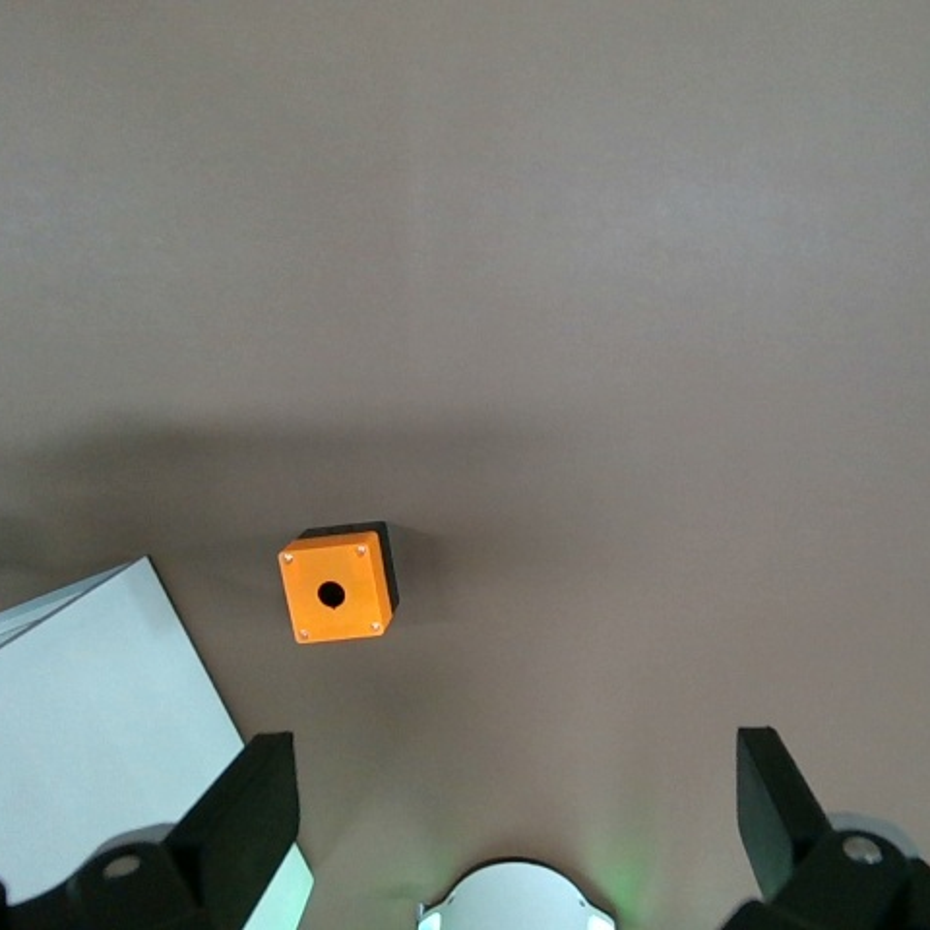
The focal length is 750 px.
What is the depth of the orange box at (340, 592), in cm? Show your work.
Actual size ≈ 8.8 cm
Edge pixels: (333, 528), (345, 638)
Size in pixels = sqrt((345 - 333)^2 + (638 - 528)^2) = 111 px
Distance from the camera = focal length * actual size / size in pixels = 750 * 8.8 / 111 = 59.5 cm
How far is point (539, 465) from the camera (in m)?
0.630
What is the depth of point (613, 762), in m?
0.693
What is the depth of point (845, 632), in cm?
66.4
